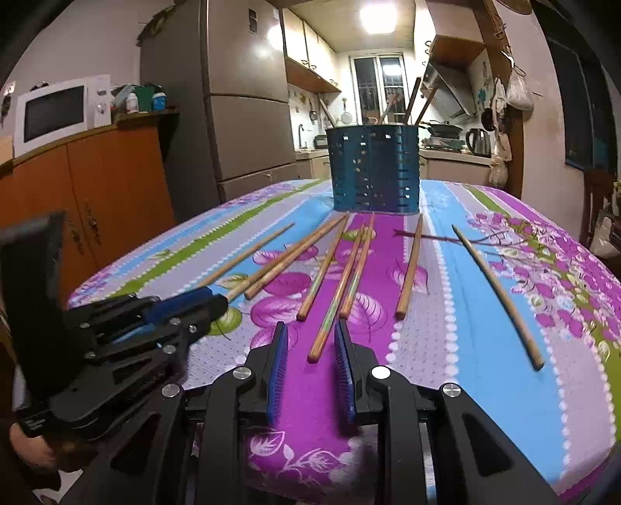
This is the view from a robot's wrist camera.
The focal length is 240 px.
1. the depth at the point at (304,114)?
259.9 cm
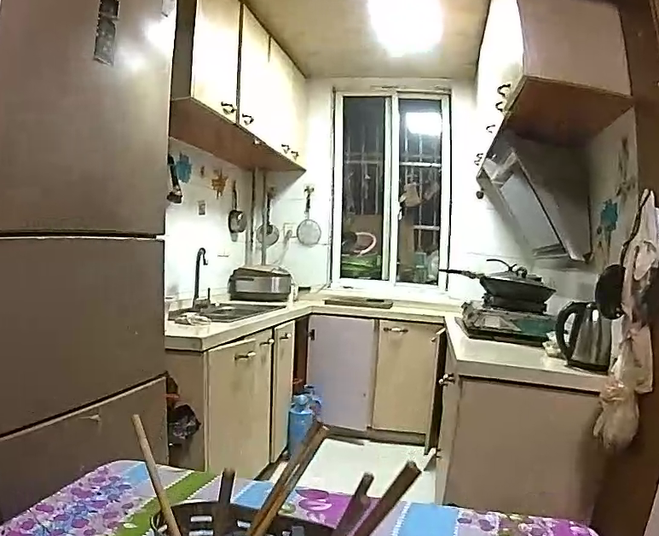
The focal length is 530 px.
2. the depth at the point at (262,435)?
222.7 cm
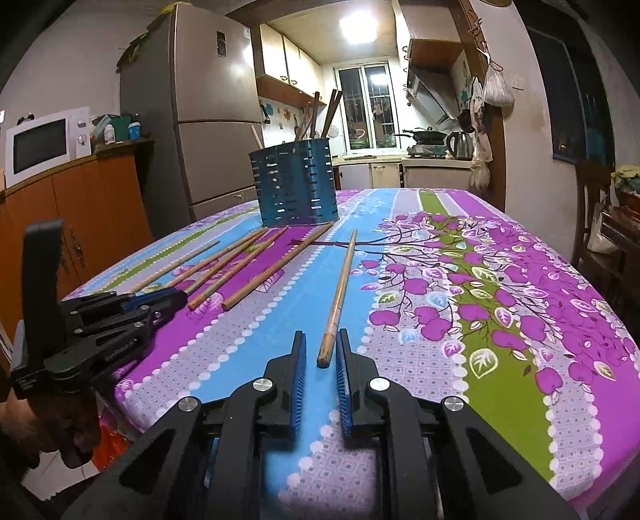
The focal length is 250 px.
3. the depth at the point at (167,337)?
16.1 cm
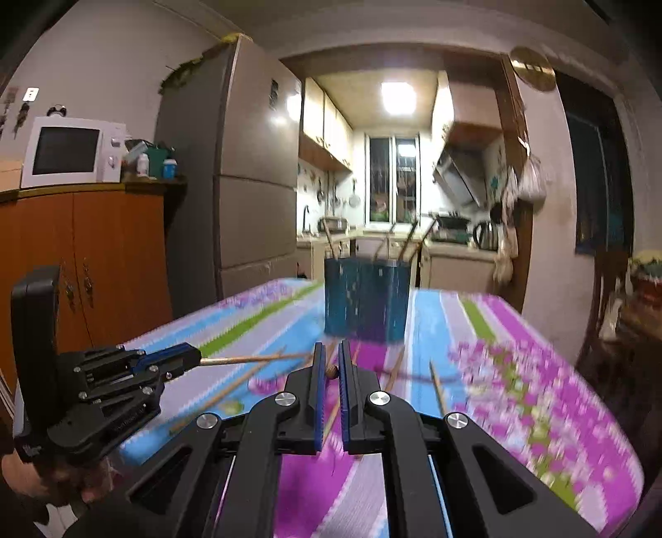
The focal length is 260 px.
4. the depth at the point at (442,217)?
205.3 cm
